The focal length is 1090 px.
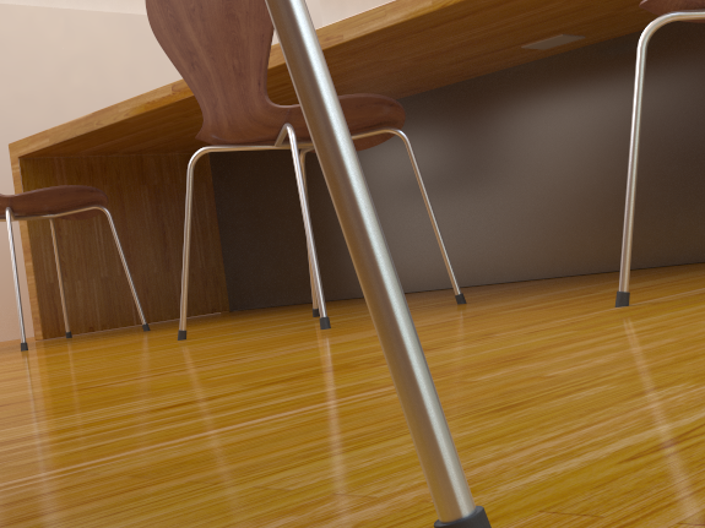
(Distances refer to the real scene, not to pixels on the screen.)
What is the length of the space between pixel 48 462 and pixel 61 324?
273cm

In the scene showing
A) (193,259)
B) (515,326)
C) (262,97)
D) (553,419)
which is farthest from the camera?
(193,259)

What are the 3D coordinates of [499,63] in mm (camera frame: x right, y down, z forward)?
(371, -507, 2766)

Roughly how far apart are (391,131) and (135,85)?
2431mm

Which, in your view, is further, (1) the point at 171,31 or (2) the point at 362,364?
(1) the point at 171,31

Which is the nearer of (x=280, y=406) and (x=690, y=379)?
(x=690, y=379)

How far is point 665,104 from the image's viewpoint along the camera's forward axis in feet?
8.39

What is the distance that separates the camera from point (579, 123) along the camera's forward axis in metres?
2.72

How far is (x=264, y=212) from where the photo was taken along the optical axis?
3593 mm

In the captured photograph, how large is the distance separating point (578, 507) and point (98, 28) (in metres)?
4.07

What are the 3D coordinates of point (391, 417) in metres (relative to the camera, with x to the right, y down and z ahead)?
(0.02, 0.10, 0.68)

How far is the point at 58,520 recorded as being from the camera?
487 millimetres

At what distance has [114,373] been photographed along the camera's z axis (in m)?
1.41

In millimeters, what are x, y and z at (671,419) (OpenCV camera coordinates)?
(159, 78, 544)

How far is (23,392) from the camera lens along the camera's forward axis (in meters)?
1.28

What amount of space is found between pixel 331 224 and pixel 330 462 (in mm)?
2838

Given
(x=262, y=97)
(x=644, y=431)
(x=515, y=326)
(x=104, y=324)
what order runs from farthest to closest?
1. (x=104, y=324)
2. (x=262, y=97)
3. (x=515, y=326)
4. (x=644, y=431)

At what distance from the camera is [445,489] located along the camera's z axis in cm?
33

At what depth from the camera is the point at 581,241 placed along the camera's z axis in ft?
9.01

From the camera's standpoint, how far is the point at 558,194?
9.13 ft

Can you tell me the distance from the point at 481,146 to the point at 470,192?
0.43 ft

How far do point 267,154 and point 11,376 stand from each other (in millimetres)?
2009

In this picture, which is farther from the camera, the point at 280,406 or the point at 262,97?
the point at 262,97
